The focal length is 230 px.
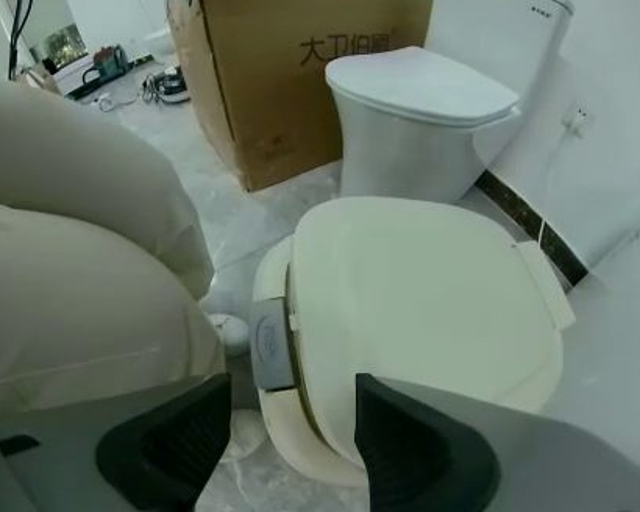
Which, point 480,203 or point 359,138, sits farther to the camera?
point 480,203

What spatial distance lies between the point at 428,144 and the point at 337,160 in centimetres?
51.3

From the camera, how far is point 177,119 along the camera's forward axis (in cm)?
107.0

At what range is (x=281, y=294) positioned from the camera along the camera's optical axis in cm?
17.0

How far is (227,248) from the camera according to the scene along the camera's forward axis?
0.644m

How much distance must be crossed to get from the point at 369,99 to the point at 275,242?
438 mm

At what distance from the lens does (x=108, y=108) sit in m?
1.286

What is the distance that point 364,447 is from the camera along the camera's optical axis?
0.269 feet

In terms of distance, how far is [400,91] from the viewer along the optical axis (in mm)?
366

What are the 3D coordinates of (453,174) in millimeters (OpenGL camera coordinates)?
(315, 191, -511)

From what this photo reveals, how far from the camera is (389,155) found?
17.66 inches

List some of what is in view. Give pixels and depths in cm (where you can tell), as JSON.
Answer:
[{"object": "grey latch", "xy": [270, 341], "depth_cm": 15.1}, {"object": "lid", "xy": [423, 294]}]

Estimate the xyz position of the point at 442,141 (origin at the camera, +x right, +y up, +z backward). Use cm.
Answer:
(22.1, 20.2, -38.1)

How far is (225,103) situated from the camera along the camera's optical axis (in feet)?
1.652

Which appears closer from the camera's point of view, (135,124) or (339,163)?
(339,163)

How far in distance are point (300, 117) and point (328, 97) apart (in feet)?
0.356

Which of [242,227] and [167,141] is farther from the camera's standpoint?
[167,141]

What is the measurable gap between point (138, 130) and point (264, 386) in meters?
1.575
